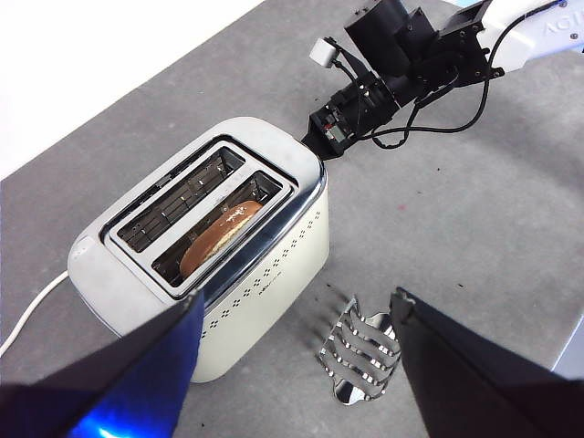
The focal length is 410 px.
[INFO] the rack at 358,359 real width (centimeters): 9
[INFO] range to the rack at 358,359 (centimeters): 49
